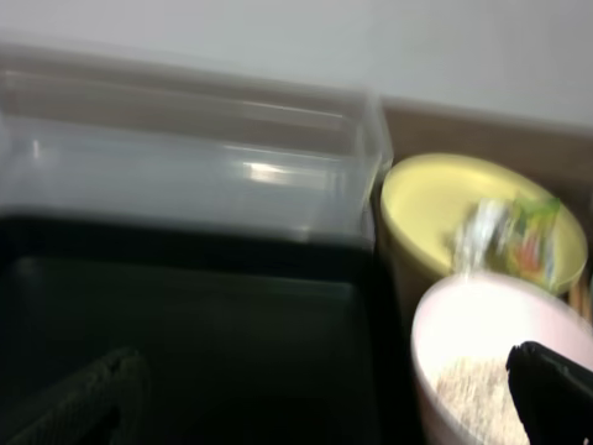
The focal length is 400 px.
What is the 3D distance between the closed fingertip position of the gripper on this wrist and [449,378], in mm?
176

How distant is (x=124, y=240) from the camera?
0.285 meters

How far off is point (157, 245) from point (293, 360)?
0.123 m

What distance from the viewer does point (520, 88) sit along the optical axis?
557 mm

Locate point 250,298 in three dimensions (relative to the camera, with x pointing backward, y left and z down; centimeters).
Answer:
(-28.4, 3.2, 5.3)

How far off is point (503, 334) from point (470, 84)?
41.9 centimetres

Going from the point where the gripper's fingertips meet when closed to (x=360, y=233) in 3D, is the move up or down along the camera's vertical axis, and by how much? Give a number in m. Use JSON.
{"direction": "up", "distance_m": 0.025}

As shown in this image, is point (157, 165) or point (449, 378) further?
point (157, 165)

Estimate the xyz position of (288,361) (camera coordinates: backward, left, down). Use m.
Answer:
(-0.250, 0.005, 0.086)

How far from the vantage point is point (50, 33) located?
552mm

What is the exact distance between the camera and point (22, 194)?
33.3 centimetres

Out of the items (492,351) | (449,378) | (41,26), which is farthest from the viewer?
(41,26)

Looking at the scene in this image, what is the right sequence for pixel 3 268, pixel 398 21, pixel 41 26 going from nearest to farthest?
1. pixel 3 268
2. pixel 398 21
3. pixel 41 26

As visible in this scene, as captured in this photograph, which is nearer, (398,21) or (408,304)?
(408,304)

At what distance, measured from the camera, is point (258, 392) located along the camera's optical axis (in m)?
0.233

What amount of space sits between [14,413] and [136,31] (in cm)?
57.8

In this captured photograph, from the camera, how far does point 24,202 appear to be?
1.056 ft

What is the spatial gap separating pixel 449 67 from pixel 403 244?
1.131 ft

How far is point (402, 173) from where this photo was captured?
0.391 metres

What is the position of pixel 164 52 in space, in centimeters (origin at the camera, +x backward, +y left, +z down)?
(-55.7, 17.7, -23.1)

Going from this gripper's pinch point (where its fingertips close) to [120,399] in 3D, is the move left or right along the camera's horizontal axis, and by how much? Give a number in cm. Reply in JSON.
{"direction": "left", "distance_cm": 4.3}

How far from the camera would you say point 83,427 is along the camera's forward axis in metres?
0.075

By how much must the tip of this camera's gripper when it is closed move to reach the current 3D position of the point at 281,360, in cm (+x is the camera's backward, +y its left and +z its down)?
(-15.5, 1.5, 5.2)

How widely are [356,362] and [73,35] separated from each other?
560mm

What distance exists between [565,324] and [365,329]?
0.422 ft

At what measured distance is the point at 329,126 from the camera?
36.1 centimetres

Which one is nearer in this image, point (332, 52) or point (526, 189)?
point (526, 189)
